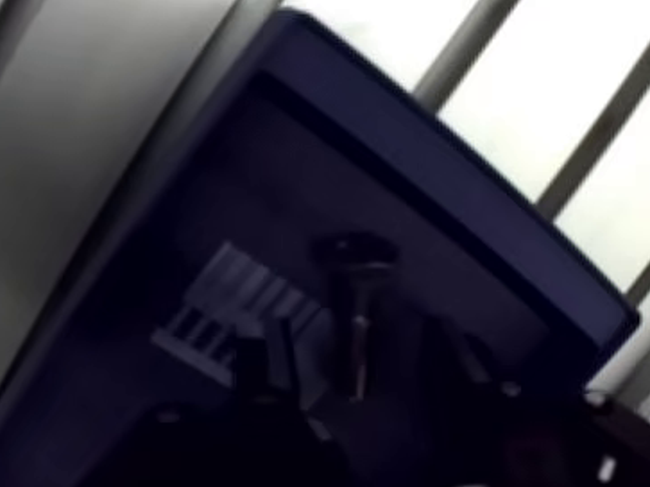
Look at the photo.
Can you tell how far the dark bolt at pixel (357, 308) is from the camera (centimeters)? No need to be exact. Depth: 18 cm.
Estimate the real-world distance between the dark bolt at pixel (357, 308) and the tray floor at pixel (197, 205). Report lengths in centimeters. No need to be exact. 5 cm or so.
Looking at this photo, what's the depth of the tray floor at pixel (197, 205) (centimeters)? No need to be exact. 17 cm.
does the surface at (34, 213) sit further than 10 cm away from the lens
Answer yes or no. Yes.
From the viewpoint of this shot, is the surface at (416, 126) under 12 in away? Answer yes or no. Yes.
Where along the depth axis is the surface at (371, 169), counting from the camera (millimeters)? It's 173 mm away.
